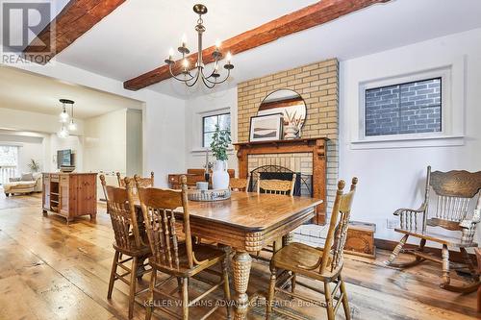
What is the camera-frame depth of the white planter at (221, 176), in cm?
201.8
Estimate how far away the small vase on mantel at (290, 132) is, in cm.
342.2
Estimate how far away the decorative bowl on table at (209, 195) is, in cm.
188.5
